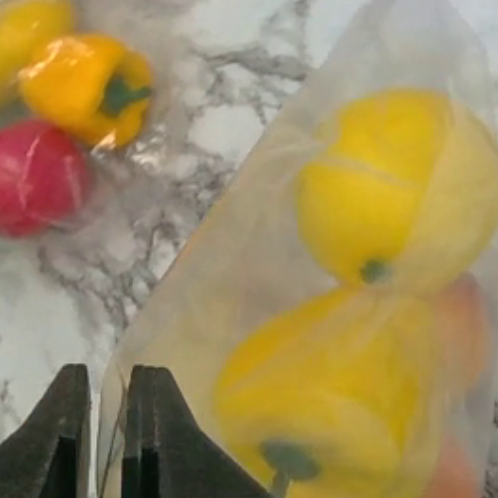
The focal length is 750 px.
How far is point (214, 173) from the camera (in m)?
0.494
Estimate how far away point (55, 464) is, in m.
0.093
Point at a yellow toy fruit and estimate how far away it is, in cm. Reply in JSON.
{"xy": [400, 199], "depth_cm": 25.6}
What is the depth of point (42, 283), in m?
0.536
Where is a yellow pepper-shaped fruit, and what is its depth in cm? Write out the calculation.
Location: (84, 82)
Edges: (39, 53), (143, 118)
Apparent span = √((143 − 39)² + (118 − 53)²) = 123 px
True span ≈ 8.1 cm
Distance from the camera = focal length × true span / apparent span = 750 × 8.1 / 123 = 49.4 cm
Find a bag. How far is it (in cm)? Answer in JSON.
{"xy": [35, 118], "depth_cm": 50.1}
